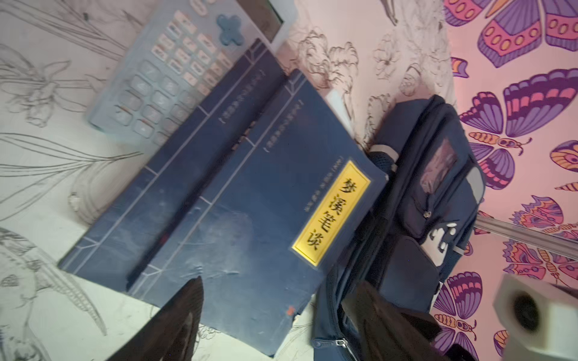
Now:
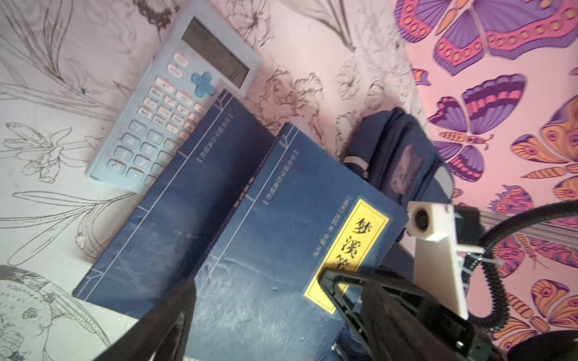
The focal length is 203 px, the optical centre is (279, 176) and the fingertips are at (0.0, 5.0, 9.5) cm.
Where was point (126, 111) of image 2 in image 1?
[137, 47]
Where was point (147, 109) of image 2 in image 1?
[162, 49]
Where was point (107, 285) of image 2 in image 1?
[102, 257]
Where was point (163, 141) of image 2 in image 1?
[178, 93]
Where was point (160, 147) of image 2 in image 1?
[175, 99]
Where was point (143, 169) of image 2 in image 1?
[153, 123]
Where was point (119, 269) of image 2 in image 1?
[117, 240]
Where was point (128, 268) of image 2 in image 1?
[128, 240]
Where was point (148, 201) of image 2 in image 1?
[157, 162]
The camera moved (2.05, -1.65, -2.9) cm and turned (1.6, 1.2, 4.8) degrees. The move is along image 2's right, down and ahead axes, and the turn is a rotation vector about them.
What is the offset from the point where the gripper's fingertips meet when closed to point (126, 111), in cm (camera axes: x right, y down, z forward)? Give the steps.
In image 1: (137, 47)
Lens distortion: small
Corrected for the turn = (137, 47) rotated by (-1.6, -1.2, -4.8) degrees = (123, 65)
Shift in y = 65 − 111 = -46 px
Pixels from centre = 65 − 176 = -111 px
Depth = (focal length × move down − pixels from centre × move ahead) / shift = (203 × (-1.65) − (-111) × (-2.9)) / (-46) = (-334.95 − 321.9) / (-46) = -656.85 / (-46) = 14.3 cm
Right of the camera ≈ -10.8 cm
Down from the camera ≈ -4.3 cm
From the fingertips = (right, down, depth) − fingertips = (-10.8, -4.3, 14.3) − (0.0, 5.0, 9.5) = (-10.8, -9.3, 4.8) cm
Would the fingertips close on that exact spot? no
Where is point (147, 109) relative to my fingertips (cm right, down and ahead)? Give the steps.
In image 1: (162, 49)
Lens distortion: small
Corrected for the turn = (162, 49) rotated by (-1.6, -1.2, -4.8) degrees = (148, 65)
Shift in y = 65 − 109 = -44 px
Pixels from centre = 65 − 176 = -111 px
Depth = (focal length × move down − pixels from centre × move ahead) / shift = (203 × (-1.65) − (-111) × (-2.9)) / (-44) = (-334.95 − 321.9) / (-44) = -656.85 / (-44) = 14.9 cm
Right of the camera ≈ -9.8 cm
Down from the camera ≈ -4.6 cm
From the fingertips = (right, down, depth) − fingertips = (-9.8, -4.6, 14.9) − (0.0, 5.0, 9.5) = (-9.8, -9.6, 5.4) cm
Would the fingertips close on that exact spot? no
